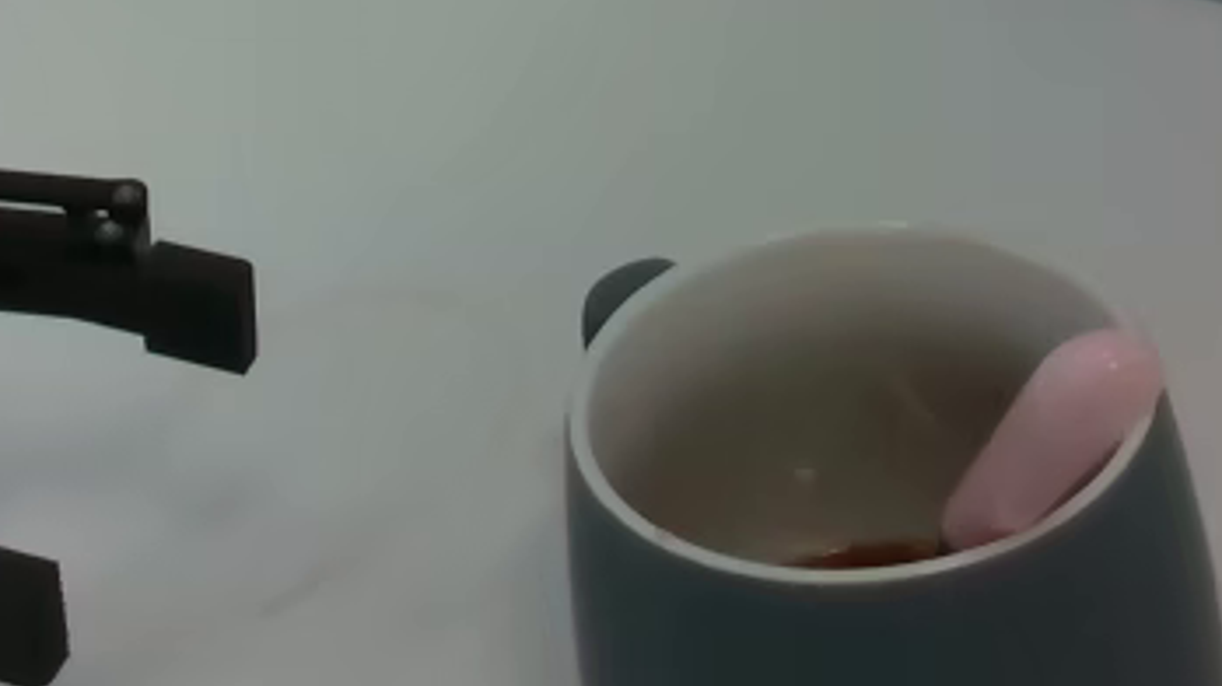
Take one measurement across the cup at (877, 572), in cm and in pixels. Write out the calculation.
Real size ≈ 8.7 cm
Opposite edges: (572, 572), (1213, 572)
Size in the image = 1213 - 572 = 641 px
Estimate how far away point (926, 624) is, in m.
0.259
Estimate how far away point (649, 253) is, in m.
0.478
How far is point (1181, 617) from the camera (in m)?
0.282
